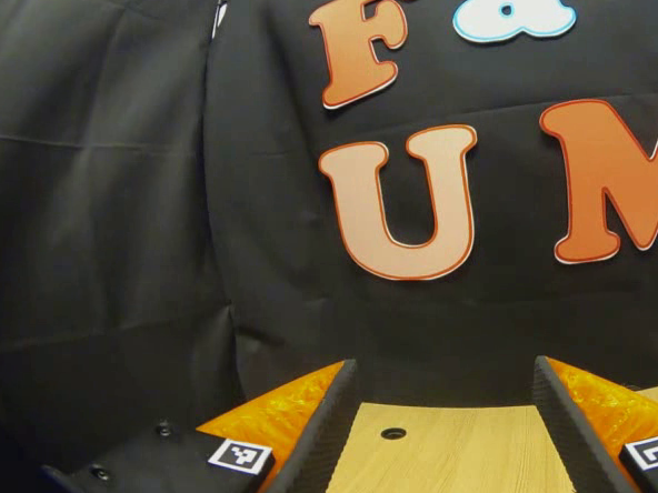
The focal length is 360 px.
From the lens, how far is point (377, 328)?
0.678 m

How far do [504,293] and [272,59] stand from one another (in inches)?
31.45

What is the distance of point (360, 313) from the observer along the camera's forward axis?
0.693 meters

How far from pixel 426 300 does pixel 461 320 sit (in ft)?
0.250

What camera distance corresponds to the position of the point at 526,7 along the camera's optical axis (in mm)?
436

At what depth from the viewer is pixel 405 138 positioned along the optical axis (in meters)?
0.605

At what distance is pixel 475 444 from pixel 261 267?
557mm

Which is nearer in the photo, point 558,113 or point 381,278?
point 558,113

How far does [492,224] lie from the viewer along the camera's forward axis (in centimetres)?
53.6

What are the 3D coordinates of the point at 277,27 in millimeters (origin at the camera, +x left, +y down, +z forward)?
(186, -628, 769)

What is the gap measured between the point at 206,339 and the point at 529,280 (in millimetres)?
628

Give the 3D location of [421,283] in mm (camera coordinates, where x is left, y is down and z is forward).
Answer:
(-163, 77, 617)

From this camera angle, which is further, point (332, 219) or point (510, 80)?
point (332, 219)

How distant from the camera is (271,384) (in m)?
0.698

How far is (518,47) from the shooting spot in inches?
18.25

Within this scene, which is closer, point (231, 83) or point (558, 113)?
point (558, 113)

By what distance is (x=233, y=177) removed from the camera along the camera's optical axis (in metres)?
0.762
